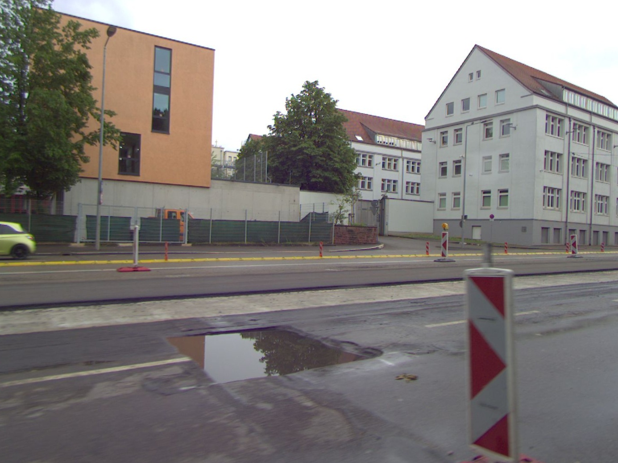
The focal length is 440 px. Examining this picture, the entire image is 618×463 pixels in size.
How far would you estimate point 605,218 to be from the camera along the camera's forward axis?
5756 centimetres

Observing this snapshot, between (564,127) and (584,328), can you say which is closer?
(584,328)

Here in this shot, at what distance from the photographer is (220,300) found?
28.0 ft

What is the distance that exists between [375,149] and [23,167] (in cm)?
6272

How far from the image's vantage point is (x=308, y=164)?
47958mm

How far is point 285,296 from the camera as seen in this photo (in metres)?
9.21

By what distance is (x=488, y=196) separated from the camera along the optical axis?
51194 millimetres

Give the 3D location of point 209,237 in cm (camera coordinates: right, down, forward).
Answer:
(-640, 39, 2766)

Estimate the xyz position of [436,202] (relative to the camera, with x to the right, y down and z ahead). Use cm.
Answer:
(1606, -350, 5713)

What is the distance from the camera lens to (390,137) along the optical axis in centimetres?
7960

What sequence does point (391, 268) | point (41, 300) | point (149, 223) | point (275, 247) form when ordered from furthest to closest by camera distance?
point (275, 247), point (149, 223), point (391, 268), point (41, 300)

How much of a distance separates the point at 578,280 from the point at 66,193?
2790cm

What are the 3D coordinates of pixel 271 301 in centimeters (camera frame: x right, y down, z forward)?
(-76, 133, 873)

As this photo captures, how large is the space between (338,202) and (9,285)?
4227 centimetres

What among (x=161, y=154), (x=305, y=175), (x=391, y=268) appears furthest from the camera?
(x=305, y=175)

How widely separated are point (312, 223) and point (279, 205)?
5317mm

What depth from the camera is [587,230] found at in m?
55.3

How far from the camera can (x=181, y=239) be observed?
87.2ft

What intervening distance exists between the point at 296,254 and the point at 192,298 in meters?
10.9

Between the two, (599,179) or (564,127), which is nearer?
(564,127)

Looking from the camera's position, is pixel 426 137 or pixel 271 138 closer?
pixel 271 138

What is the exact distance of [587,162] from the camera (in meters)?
54.6

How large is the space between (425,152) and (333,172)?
55.4ft
